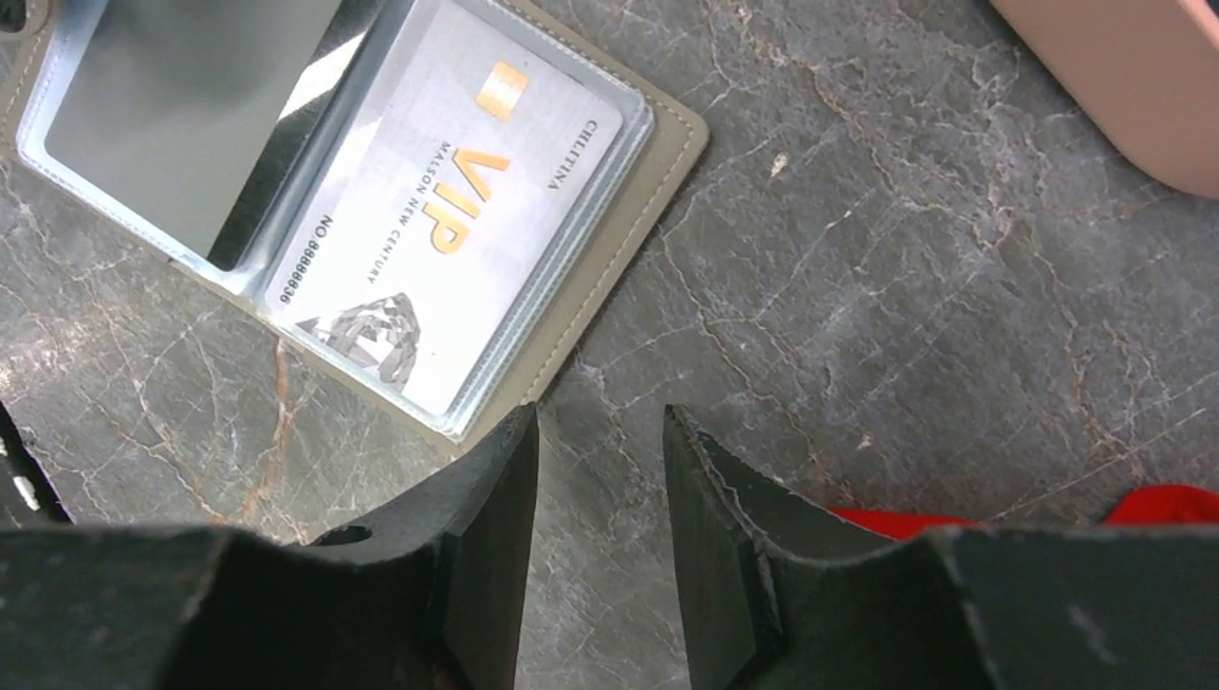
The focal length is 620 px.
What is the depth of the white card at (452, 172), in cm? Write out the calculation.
Real size ≈ 8.5 cm
Opposite edges: (343, 354), (527, 50)
Size in the image = √((527 - 343)² + (354 - 50)²) = 355 px
Distance = focal length · real size / size in the image = 620 · 8.5 / 355 = 14.8 cm
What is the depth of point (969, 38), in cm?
14.2
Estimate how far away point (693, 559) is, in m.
0.098
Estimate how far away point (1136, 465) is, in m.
0.152
